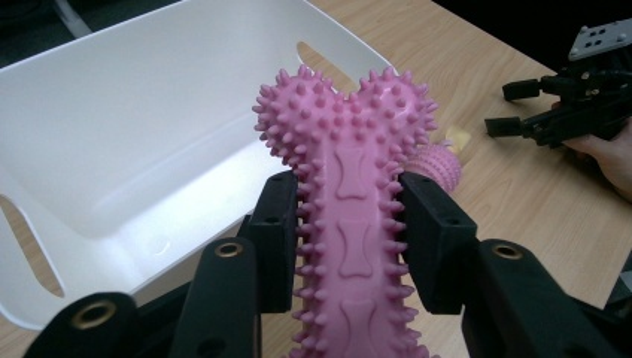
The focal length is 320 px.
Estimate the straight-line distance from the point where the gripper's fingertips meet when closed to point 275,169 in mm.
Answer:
245

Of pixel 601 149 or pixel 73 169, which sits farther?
pixel 601 149

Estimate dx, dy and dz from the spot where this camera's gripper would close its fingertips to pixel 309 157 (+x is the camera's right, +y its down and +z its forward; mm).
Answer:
(-12, -14, -19)

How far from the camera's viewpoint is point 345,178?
0.089m

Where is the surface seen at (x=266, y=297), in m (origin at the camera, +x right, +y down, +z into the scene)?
(-0.012, 0.029, 0.079)

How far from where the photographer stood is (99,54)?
0.773 feet

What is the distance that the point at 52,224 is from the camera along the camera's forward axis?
249mm

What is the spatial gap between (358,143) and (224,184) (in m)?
0.267

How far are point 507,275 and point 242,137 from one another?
33.4 cm

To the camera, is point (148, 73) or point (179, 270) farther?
point (148, 73)

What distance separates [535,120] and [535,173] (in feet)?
0.227

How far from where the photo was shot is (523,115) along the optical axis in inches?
16.84

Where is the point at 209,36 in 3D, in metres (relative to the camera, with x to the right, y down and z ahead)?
(-0.096, -0.129, 0.290)

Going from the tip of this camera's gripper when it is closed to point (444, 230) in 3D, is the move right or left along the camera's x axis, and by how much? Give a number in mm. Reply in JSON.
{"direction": "right", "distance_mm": 19}

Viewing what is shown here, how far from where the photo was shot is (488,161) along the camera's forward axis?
38.5 centimetres

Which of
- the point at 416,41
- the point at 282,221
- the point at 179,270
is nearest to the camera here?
the point at 282,221

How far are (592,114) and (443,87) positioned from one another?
170 millimetres

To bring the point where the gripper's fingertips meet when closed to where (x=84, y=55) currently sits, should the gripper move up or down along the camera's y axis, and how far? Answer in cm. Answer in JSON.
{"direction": "up", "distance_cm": 9.6}

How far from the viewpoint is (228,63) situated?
322 mm

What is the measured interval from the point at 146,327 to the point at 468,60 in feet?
1.732

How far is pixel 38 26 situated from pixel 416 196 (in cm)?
194.2

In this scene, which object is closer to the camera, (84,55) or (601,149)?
(84,55)

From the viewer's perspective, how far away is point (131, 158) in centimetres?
31.5

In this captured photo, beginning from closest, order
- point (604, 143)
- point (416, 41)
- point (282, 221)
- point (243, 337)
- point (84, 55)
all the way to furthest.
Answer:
point (243, 337) < point (282, 221) < point (84, 55) < point (604, 143) < point (416, 41)

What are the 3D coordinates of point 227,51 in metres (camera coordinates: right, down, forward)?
(-0.086, -0.124, 0.312)

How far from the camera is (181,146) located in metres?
0.347

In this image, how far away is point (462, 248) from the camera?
0.244ft
